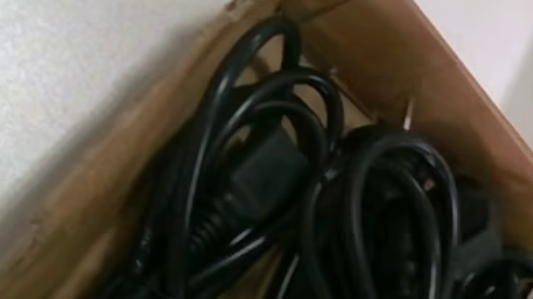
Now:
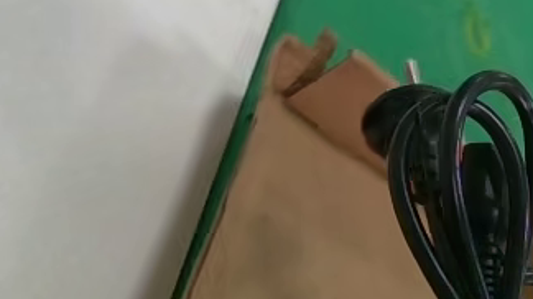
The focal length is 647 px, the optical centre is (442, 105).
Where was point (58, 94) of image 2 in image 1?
out of view
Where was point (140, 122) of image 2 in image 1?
out of view
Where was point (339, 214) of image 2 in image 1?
out of view
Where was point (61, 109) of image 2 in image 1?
out of view
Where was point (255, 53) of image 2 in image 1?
out of view
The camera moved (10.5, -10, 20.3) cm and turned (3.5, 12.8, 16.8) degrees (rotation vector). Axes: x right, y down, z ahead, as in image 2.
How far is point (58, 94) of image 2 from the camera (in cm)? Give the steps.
Match in image 1: out of view, so can't triangulate
Depth ≈ 25.0 cm
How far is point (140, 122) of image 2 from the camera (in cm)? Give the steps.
Match in image 1: out of view, so can't triangulate
Depth ≈ 27.4 cm
